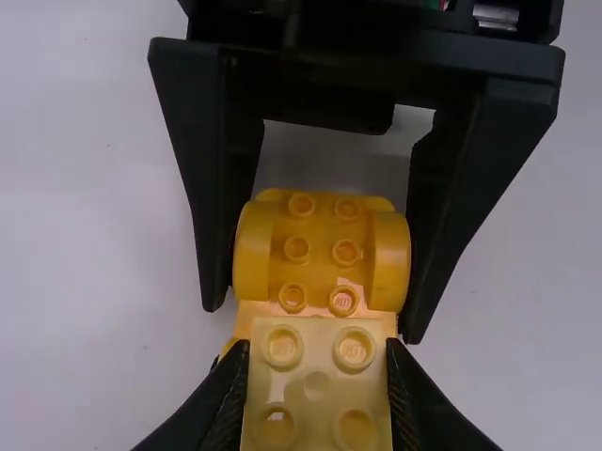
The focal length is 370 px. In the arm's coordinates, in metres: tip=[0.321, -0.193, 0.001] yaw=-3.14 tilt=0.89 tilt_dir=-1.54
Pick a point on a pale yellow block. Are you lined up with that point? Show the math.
Pale yellow block: at (316, 399)
Going straight down, the gripper lands at: (311, 362)
Offset right in the image ≈ 0.002 m
Offset up in the image ≈ -0.009 m
Image right, in the arm's axes = (cos(yaw), sin(yaw)) = (cos(-3.14), sin(-3.14)) = (-1.000, -0.002)
Image up, in the arm's axes = (-sin(yaw), cos(yaw)) = (0.002, -1.000)
Move = offset right × image right + offset up × image up = 0.002 × (-1.000, -0.002) + (-0.009) × (0.002, -1.000) = (-0.002, 0.009) m
Goal = tip + move = (0.321, -0.193) + (-0.002, 0.009) = (0.319, -0.184) m
Distance to move = √((-0.002)² + 0.009²) = 0.009 m
Lined up (within 0.02 m)? 0.009 < 0.02, so yes
